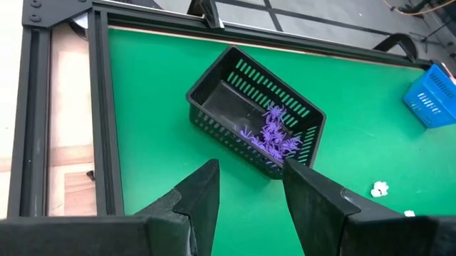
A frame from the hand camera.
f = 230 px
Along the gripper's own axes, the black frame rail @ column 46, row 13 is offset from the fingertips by 19.1 centimeters left, 8.8 centimeters up and 15.3 centimeters forward.
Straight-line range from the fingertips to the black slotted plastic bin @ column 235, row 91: 21.9 centimeters.
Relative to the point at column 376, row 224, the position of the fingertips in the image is higher.
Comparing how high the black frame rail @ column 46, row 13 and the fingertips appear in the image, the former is higher.
